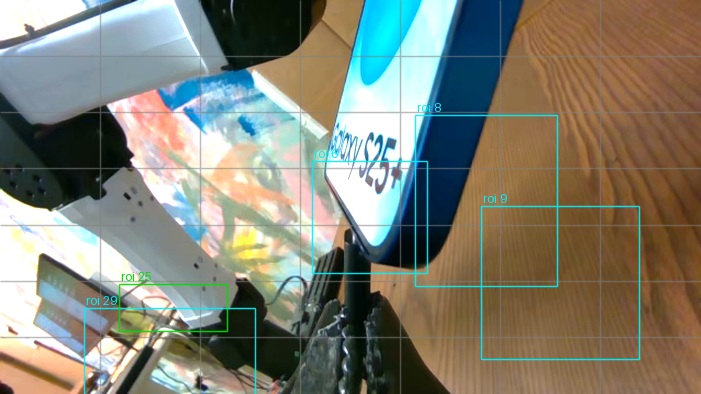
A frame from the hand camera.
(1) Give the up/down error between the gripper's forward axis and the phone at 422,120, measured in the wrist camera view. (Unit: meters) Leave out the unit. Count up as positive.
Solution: +0.061
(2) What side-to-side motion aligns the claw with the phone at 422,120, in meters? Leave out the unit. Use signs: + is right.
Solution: +0.009
